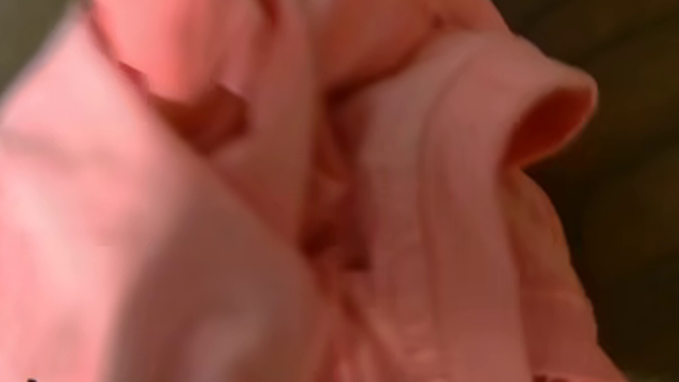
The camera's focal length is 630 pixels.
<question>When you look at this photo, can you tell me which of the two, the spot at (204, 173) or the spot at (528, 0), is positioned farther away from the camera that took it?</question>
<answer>the spot at (528, 0)</answer>
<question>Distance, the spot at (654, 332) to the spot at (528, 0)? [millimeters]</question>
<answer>roughly 76 mm</answer>
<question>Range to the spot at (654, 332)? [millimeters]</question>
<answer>roughly 122 mm</answer>
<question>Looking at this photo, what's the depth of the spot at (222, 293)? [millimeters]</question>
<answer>roughly 111 mm</answer>
